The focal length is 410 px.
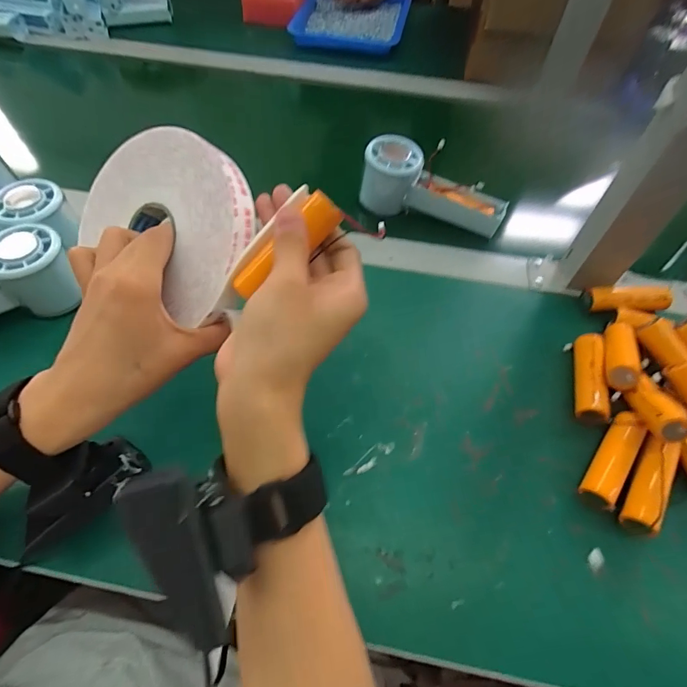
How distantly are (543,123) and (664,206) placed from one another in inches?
15.32

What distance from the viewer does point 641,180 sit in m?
0.296

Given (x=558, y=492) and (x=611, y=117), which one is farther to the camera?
(x=611, y=117)

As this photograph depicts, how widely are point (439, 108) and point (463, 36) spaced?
294mm

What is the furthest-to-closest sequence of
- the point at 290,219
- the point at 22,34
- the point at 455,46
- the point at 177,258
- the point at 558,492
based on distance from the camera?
the point at 455,46 → the point at 22,34 → the point at 558,492 → the point at 177,258 → the point at 290,219

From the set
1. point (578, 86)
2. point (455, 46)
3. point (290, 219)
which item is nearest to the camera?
point (290, 219)

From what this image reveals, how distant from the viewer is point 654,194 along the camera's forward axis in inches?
11.89

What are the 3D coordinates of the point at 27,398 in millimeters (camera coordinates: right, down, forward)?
(-174, 30, 228)

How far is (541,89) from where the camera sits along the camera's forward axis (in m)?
0.579

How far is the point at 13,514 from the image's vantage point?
281mm

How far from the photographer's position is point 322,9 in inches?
27.38

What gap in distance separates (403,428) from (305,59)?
60.2cm

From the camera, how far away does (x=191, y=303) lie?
251 millimetres

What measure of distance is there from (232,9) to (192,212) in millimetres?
698

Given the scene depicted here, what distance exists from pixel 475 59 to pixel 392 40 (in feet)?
0.436

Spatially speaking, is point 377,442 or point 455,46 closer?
point 377,442

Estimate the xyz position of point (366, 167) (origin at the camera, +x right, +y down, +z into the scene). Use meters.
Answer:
(0.023, -0.174, 0.408)

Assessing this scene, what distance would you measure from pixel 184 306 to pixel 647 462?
1.068 feet

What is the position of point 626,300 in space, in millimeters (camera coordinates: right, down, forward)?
(251, -38, 367)

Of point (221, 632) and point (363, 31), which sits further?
point (363, 31)

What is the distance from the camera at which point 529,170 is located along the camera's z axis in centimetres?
67.8

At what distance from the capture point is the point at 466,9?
77.0cm

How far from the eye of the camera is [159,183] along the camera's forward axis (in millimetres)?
260
